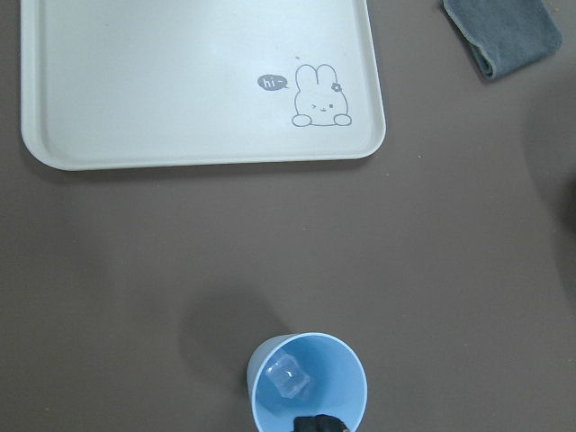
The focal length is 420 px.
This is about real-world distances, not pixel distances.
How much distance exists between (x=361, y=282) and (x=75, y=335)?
0.777ft

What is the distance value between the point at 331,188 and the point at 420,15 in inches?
8.92

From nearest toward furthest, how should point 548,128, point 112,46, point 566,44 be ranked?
point 112,46
point 548,128
point 566,44

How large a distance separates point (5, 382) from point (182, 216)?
0.171m

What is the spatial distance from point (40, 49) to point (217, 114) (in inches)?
5.92

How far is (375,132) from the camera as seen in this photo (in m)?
0.405

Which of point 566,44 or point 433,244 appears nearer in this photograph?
point 433,244

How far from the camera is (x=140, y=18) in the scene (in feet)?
1.208

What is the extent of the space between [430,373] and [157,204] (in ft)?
0.932

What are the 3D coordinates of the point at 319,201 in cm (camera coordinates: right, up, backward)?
(2.9, 1.6, -38.3)

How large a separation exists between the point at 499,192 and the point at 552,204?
0.069 metres

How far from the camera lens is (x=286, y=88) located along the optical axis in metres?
0.393

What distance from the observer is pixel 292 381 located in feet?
1.106

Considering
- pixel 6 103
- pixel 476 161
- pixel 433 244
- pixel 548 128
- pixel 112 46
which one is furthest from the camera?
pixel 548 128

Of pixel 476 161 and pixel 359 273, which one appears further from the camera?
pixel 476 161

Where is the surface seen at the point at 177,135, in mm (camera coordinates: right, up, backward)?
(-95, 71, -358)

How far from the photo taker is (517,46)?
46.5 centimetres

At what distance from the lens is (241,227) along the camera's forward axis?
1.179ft

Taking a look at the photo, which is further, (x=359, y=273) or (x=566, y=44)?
(x=566, y=44)

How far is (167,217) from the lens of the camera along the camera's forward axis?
0.345 metres

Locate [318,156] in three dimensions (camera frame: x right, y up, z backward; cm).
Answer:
(2.7, 5.6, -37.8)

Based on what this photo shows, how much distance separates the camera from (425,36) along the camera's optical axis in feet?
1.470

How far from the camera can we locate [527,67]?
479mm
